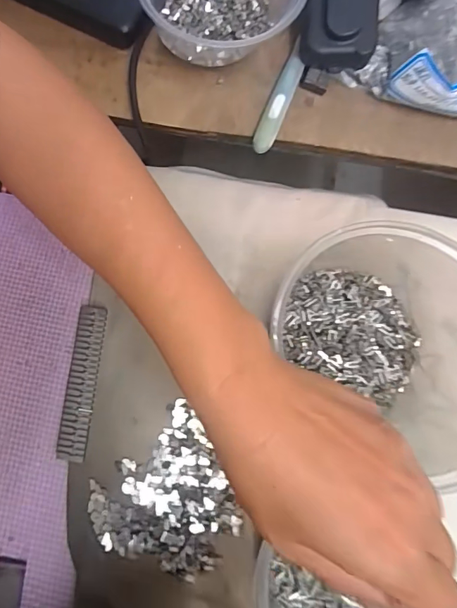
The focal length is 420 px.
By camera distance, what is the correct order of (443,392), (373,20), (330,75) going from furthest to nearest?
(443,392) → (330,75) → (373,20)

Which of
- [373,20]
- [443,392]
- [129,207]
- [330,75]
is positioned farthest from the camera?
[443,392]

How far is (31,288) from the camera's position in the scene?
29.3 cm

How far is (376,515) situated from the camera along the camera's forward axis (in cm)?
19.4

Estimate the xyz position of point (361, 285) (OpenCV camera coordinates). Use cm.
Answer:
(8.8, -2.2, 33.6)

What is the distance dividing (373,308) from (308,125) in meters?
0.140

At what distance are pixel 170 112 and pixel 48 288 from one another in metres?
0.161

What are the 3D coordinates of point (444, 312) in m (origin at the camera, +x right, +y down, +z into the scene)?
(0.150, -0.005, 0.363)

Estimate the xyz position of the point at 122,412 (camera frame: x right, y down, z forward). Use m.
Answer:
(-0.078, 0.069, 0.303)

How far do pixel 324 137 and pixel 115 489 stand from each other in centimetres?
28.4

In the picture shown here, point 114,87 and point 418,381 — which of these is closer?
point 114,87

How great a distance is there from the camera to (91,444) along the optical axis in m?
0.297

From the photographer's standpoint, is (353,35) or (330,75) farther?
(330,75)

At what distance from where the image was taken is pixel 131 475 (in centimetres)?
30.2

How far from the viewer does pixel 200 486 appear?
0.311 meters

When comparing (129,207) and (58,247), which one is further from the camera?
(58,247)

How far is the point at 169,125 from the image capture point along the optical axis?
0.951 feet

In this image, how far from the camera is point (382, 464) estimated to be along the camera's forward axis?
0.204 m

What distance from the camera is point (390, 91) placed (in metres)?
0.306

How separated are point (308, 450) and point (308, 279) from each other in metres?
0.152

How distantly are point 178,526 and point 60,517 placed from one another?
7.7 cm

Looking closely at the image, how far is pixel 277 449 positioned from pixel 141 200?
12.0 centimetres

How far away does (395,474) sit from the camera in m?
0.203
